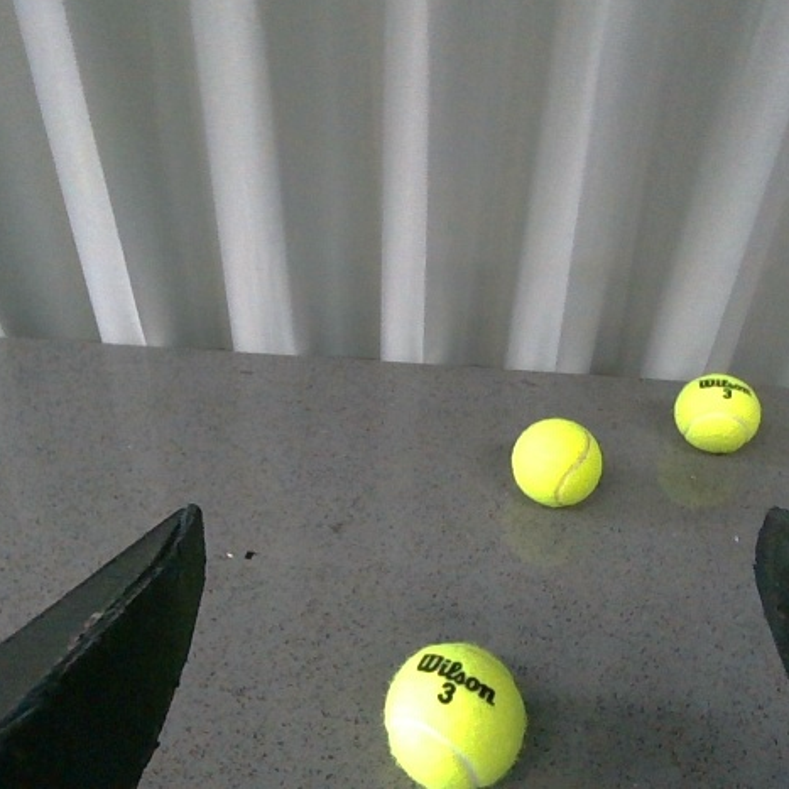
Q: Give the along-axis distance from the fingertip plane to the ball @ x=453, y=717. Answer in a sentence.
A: The approach depth from the fingertips to the ball @ x=453, y=717 is about 11.2 centimetres.
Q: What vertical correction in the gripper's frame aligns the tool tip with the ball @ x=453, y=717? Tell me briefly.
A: It's 20.9 centimetres down in the gripper's frame.
